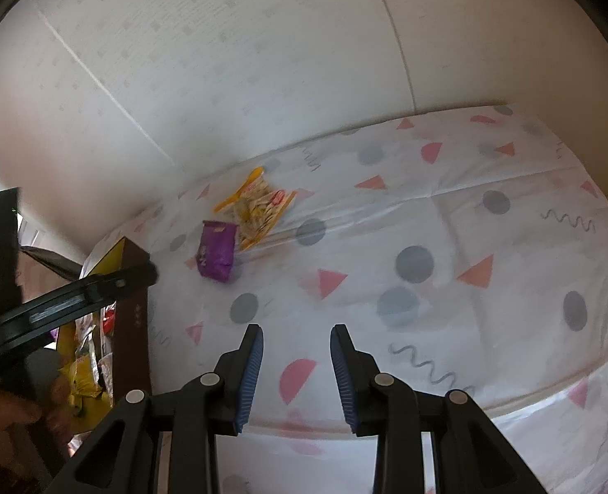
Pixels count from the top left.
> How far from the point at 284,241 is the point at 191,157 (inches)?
About 10.1 in.
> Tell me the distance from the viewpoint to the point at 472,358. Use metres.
About 0.125 m.
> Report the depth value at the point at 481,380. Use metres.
About 0.114 m.
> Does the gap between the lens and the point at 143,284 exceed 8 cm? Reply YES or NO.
YES.
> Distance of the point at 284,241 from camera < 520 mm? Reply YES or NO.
YES.
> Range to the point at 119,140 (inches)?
About 12.7 in.
